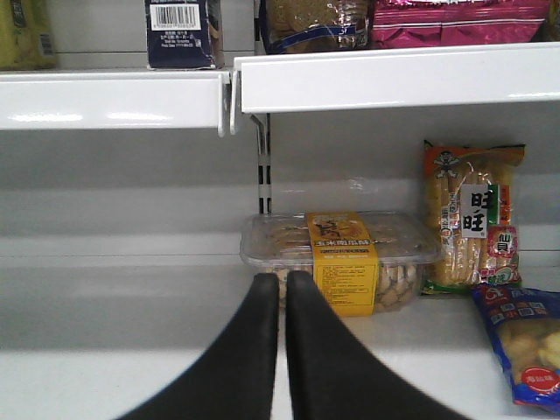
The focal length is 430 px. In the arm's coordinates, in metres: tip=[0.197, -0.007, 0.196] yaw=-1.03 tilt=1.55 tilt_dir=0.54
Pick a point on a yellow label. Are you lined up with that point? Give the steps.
Yellow label: pixel (341, 261)
Where the gripper would land if it went straight down: below the picture
Gap right in the picture ≈ 0.072 m
Gap up in the picture ≈ 0.330 m
Picture right, in the arm's axes = (cos(yaw), sin(yaw)) = (cos(-1.03), sin(-1.03)) = (0.515, -0.857)
Picture up, in the arm's axes = (-sin(yaw), cos(yaw)) = (0.857, 0.515)
Move = gap right * picture right + gap up * picture up = 0.072 * (0.515, -0.857) + 0.330 * (0.857, 0.515) = (0.320, 0.108) m
Goal = tip + move = (0.197, -0.007) + (0.320, 0.108) = (0.517, 0.101) m
Length of the move = sqrt(0.320^2 + 0.108^2) = 0.338 m
Lined up (within 0.02 m)? 0.338 >= 0.02, so no
